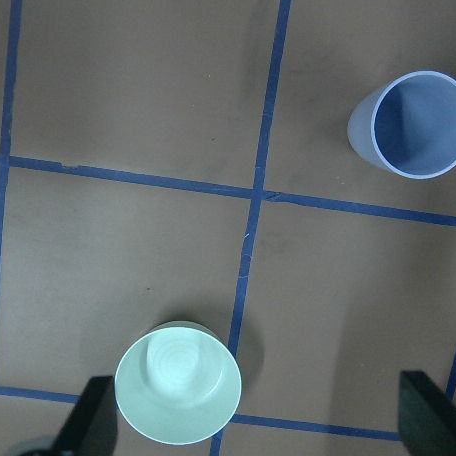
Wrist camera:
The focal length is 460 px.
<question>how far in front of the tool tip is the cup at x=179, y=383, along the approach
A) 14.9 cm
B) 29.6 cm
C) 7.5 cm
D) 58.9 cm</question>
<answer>B</answer>
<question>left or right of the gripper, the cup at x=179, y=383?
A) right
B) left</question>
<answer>B</answer>
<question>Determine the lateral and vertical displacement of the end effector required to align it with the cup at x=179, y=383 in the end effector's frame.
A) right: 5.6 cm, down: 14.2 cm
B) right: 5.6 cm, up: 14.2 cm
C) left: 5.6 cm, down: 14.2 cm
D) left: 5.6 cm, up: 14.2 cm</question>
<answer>C</answer>
